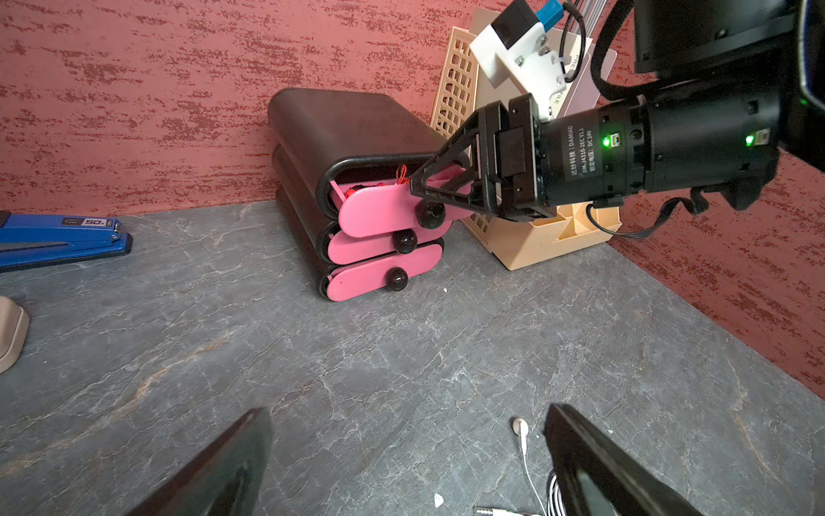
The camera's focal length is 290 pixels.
(1) I need the approach-axis distance from the fingertips to the white earbud at column 520, row 425.
Solution: That'd be 13.6 cm.
(2) left or right for the white earbud at column 520, row 425
Solution: The white earbud at column 520, row 425? right.
(3) image from the wrist: is it up or down to get on the white earbud at column 520, row 425
Solution: Shift down.
